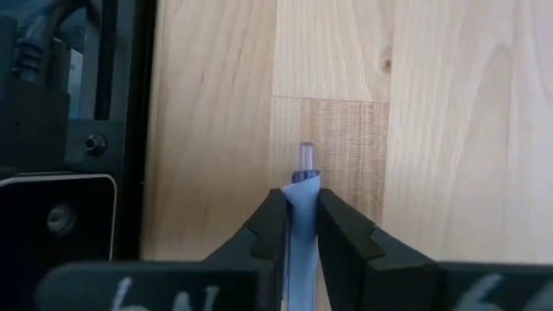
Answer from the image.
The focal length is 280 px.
what is distance of the black frame rail at pixel (121, 103) to the camera
10 centimeters.
Along the viewing direction, how far away is the slim grey pen at pixel (301, 194)?
Roughly 10 centimeters.
What depth does the camera see the spot at pixel (277, 187) at?
Its depth is about 11 centimeters.
How far from the slim grey pen at pixel (301, 194) is the spot at pixel (423, 83)?
approx 6 centimeters
